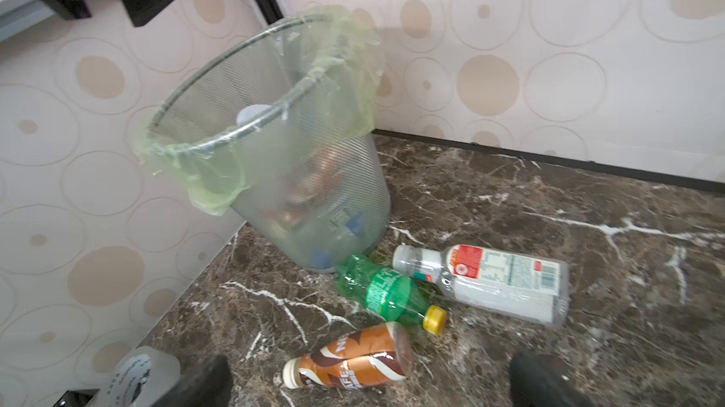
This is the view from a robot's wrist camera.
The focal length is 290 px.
Input: Tell me whether the marble or the brown bottle near (350, 362) is closer to the end effector's fingertips.
Output: The brown bottle
Input: If the hand keeps moving straight where it points, how far until the fingertips are level with the green bottle near (382, 292)?
Output: 216 mm
Input: Lateral offset, tool tip to the green bottle near (382, 292)?
Output: Right 15 mm
